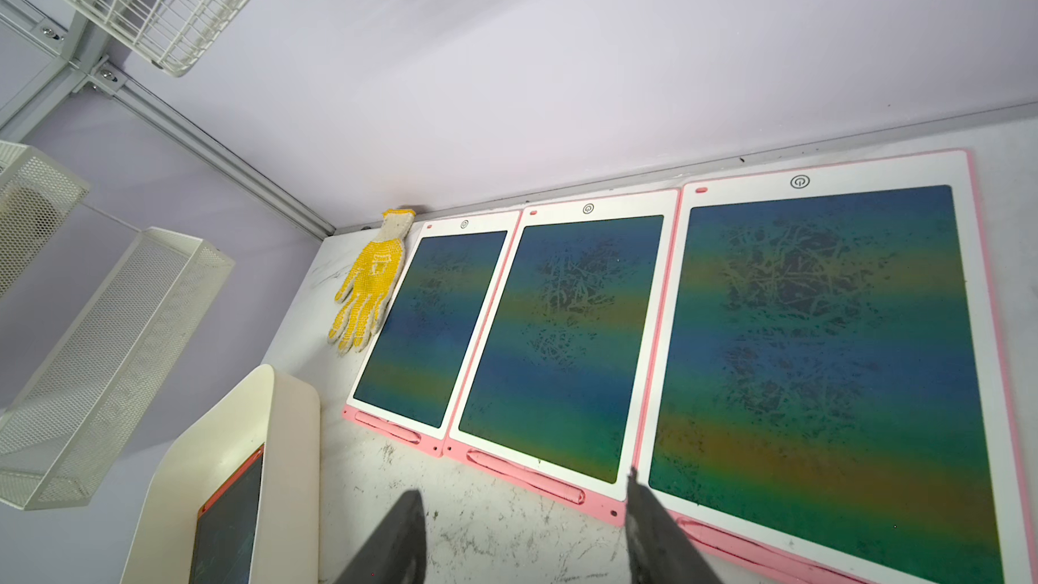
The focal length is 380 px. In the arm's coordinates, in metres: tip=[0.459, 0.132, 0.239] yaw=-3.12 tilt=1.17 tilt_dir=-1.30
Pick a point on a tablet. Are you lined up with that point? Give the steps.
Tablet: pixel (403, 396)
Spot straight below the gripper: (690, 566)
Offset right in the image ~ -0.286 m
Offset up in the image ~ 0.161 m
Image right, in the arm's axes = (cos(yaw), sin(yaw)) = (cos(-3.12), sin(-3.12)) = (-1.000, -0.022)
Image up, in the arm's axes = (-sin(yaw), cos(yaw)) = (0.022, -1.000)
Move = offset right * image right + offset up * image up = -0.286 * (-1.000, -0.022) + 0.161 * (0.022, -1.000) = (0.290, -0.155) m
New position = tip + move = (0.459, 0.132) + (0.290, -0.155) = (0.749, -0.023) m
Length of the move = sqrt(0.290**2 + (-0.155)**2) = 0.329 m
Lined up (within 0.02 m)? 0.329 >= 0.02, so no
